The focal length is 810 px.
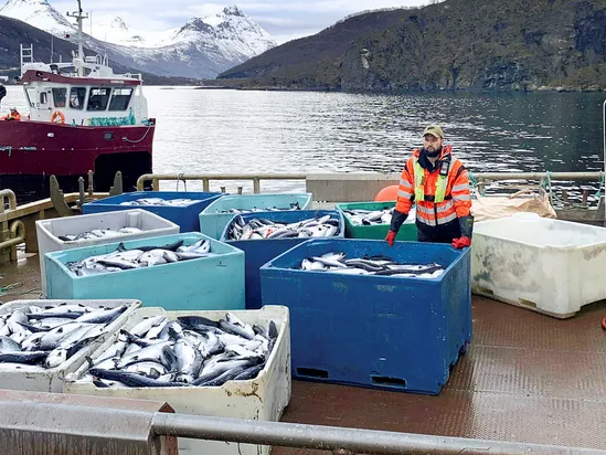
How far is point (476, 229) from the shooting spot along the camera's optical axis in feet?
26.4

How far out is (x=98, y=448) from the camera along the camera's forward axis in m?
2.94

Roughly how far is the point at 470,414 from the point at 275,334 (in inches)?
54.8

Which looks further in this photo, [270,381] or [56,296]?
[56,296]

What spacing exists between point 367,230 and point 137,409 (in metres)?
5.00

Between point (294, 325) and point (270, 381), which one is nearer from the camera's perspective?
point (270, 381)

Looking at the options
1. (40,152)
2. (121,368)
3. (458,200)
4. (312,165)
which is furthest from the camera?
(312,165)

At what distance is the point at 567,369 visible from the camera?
6089 millimetres

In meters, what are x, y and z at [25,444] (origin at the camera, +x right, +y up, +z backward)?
(-1.02, -0.80, -3.01)

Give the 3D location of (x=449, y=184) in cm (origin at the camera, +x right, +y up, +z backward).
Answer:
(124, 36, -684)

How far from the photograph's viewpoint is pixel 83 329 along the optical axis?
5129mm

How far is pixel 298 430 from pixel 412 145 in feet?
187

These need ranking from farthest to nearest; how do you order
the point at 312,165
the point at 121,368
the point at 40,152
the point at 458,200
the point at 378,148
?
1. the point at 378,148
2. the point at 312,165
3. the point at 40,152
4. the point at 458,200
5. the point at 121,368

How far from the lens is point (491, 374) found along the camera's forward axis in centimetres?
599

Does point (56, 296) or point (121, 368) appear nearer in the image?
point (121, 368)

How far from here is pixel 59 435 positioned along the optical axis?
2.98 m

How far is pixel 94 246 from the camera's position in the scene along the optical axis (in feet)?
22.7

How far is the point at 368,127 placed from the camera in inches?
3030

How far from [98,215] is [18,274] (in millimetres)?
2299

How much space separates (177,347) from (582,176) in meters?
7.80

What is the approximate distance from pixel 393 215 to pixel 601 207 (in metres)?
4.86

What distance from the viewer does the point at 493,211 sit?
914 cm

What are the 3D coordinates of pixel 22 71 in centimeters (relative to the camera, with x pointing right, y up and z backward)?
(-1163, 648, -3369)
